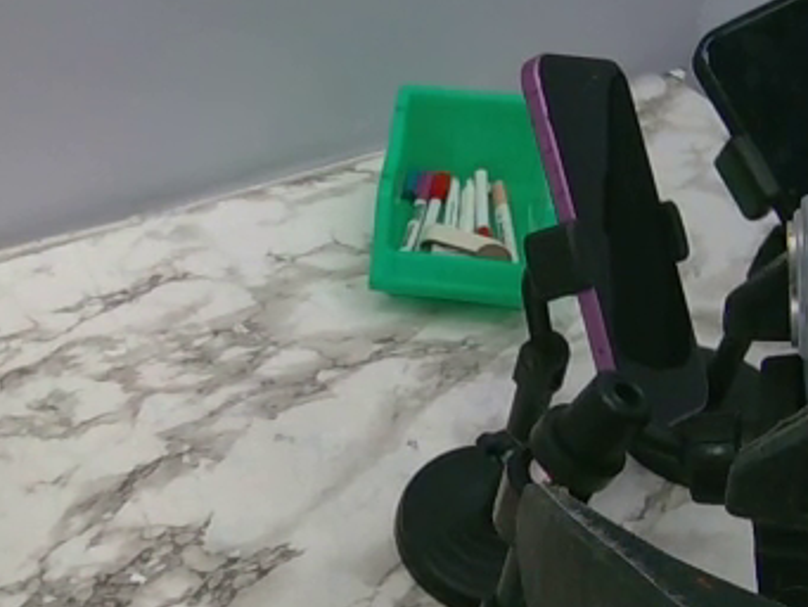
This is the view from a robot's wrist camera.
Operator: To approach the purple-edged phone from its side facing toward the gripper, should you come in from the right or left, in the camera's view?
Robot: left
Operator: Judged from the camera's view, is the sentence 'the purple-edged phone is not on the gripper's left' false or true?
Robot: true
